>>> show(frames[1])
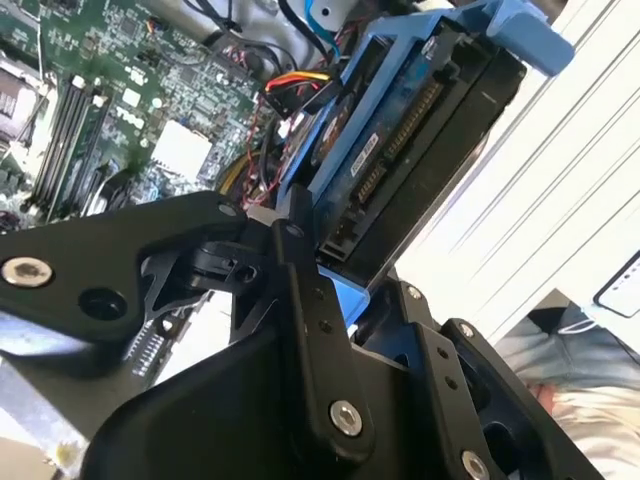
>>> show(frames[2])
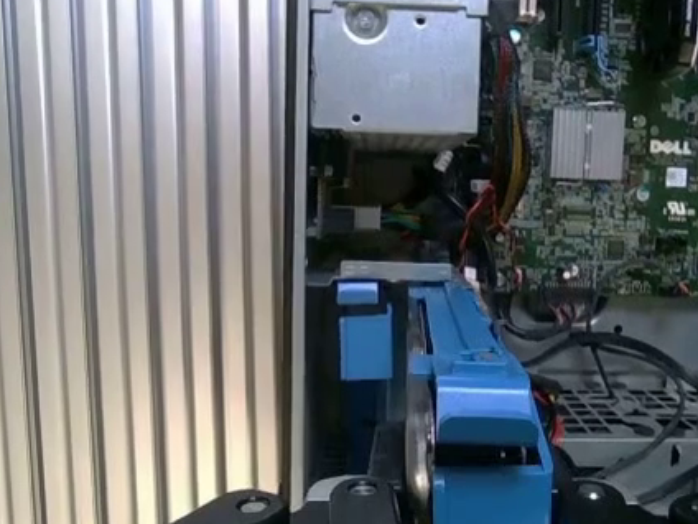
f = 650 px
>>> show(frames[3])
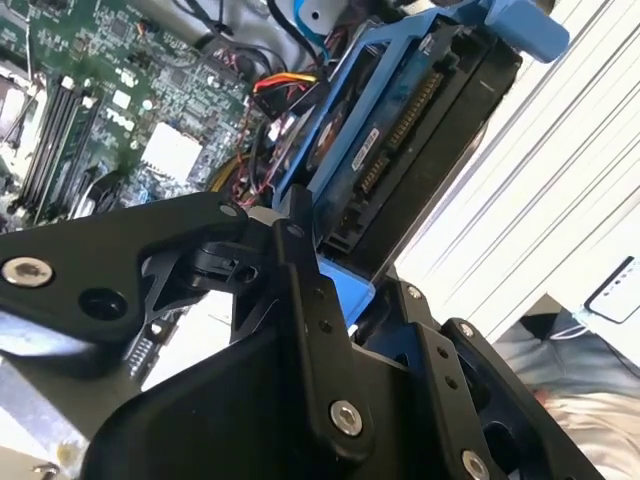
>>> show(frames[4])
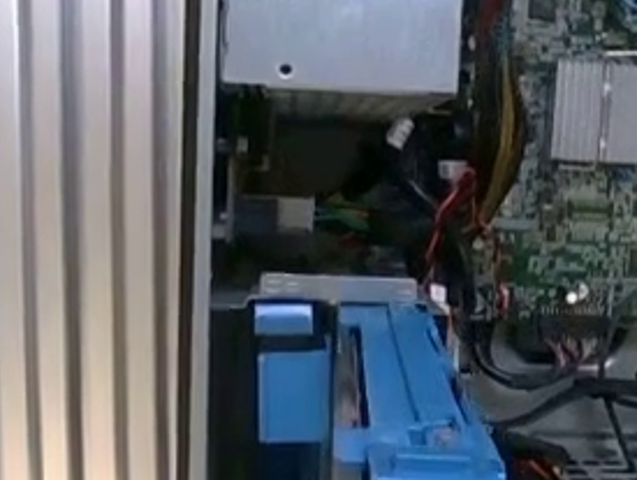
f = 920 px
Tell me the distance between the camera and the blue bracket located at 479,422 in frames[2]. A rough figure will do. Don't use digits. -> twelve centimetres
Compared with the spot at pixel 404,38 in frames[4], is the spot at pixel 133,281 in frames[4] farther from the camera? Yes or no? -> yes
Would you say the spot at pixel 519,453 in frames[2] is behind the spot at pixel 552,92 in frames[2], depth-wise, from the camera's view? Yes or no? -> no
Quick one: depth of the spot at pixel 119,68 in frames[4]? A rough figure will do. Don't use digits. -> forty-one centimetres
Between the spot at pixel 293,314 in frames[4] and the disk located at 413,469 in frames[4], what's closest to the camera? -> the disk located at 413,469 in frames[4]
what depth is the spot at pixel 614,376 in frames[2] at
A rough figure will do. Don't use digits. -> forty-one centimetres
